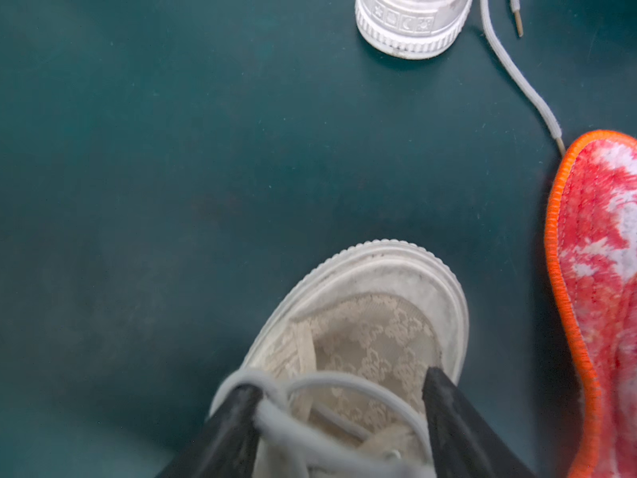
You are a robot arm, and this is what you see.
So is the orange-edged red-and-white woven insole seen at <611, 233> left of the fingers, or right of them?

right

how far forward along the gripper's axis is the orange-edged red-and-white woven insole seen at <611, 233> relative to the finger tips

about 3.5 inches

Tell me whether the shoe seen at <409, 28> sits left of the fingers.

no

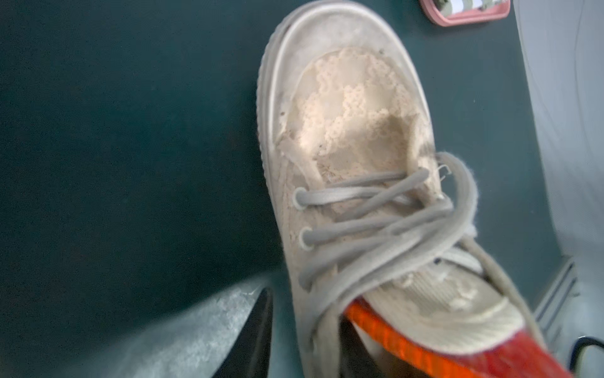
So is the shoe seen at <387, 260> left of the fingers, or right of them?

right

